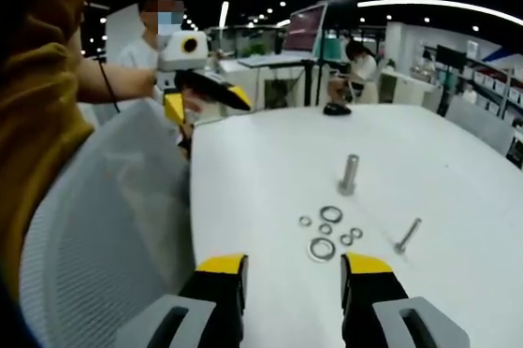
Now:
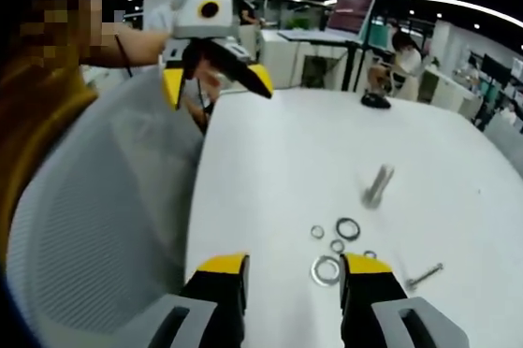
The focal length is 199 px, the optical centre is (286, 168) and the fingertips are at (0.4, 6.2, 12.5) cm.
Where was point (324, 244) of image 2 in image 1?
[313, 229]
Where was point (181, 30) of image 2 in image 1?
[168, 64]
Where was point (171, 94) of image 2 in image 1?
[177, 112]
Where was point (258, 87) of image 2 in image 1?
[239, 104]
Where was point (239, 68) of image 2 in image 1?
[221, 91]
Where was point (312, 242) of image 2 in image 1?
[302, 229]
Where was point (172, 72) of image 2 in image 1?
[172, 96]
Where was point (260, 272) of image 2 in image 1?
[258, 268]
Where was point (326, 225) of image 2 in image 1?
[311, 215]
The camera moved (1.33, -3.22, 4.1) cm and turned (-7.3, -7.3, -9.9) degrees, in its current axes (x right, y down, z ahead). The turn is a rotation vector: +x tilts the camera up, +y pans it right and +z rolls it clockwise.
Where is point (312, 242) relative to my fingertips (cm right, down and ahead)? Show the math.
Match in image 1: (302, 229)
Lens distortion: small
With the camera's turn undone = (302, 229) rotated by (7.3, 7.3, 9.9) degrees = (318, 207)
Shift in y = 207 - 242 = -35 px
Pixels from centre = 207 - 168 = 39 px
Depth = (focal length · move down - pixels from centre · move ahead) / shift = (199 · (-3.22) - 39 · 4.1) / (-35) = (-640.78 - 159.9) / (-35) = -800.68 / (-35) = 22.9 cm
Right of the camera ≈ 3.1 cm
Down from the camera ≈ 9.0 cm
Offset = (right, down, depth) - fingertips = (3.1, 9.0, 22.9) - (0.4, 6.2, 12.5) = (2.7, 2.8, 10.4) cm
If I closed now, would that point be between the fingertips? no
